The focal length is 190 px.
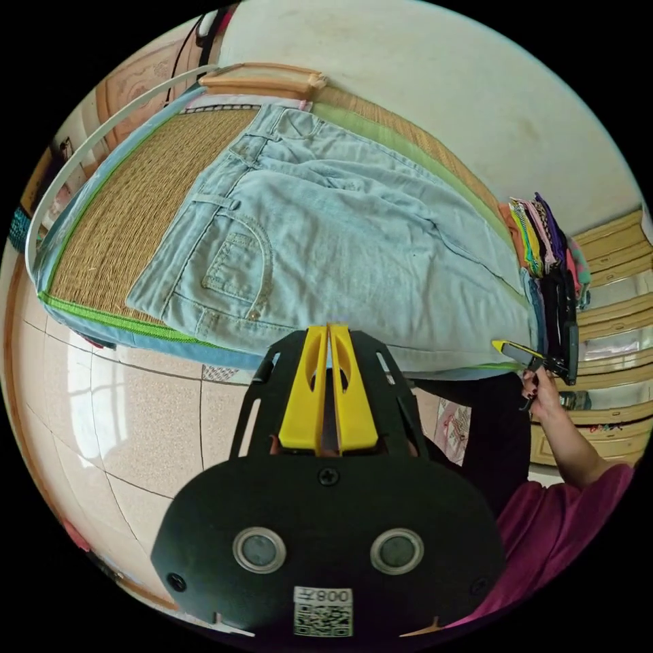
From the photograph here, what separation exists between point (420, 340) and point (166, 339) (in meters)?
0.46

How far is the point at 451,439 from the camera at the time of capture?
53.48 inches

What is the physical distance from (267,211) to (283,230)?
53 mm

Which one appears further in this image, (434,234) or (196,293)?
(434,234)

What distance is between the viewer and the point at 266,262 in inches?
10.16

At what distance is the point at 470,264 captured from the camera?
49.9cm

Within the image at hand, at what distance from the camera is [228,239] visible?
0.24 meters

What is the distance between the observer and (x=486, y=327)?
1.585ft

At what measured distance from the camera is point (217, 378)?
2.822 ft

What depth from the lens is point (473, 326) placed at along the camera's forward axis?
17.95 inches

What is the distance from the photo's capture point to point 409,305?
14.10 inches

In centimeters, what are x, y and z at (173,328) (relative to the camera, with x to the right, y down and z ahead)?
(-23.6, -0.4, 23.4)

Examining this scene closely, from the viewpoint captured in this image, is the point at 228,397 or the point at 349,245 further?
the point at 228,397

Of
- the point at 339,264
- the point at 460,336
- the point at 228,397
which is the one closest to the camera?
the point at 339,264

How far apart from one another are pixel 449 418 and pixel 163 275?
1.91 m

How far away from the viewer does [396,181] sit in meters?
0.42

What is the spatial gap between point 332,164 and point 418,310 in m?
0.38

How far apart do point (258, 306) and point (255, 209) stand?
0.17 meters

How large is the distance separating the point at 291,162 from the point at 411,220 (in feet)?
1.04

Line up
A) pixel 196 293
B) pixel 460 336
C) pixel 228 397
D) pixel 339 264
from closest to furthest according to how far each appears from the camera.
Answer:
1. pixel 196 293
2. pixel 339 264
3. pixel 460 336
4. pixel 228 397

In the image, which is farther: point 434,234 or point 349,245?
point 434,234

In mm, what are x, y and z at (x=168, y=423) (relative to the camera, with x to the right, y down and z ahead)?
(-875, 500, 748)

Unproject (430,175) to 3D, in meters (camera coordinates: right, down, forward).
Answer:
(0.392, -0.596, 0.521)
